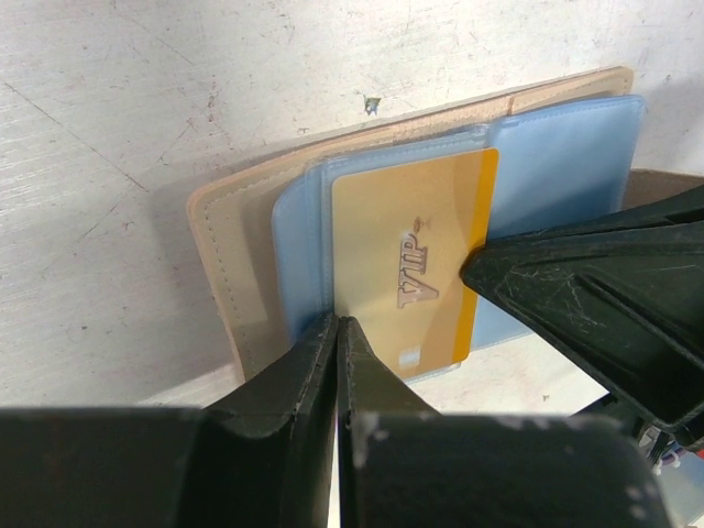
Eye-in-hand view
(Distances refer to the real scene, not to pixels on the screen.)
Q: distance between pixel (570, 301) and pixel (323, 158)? 9.1 cm.
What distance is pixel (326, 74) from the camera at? 11.7 cm.
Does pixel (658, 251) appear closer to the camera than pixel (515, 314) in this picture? Yes.
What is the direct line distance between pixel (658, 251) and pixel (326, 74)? 10.5 cm.
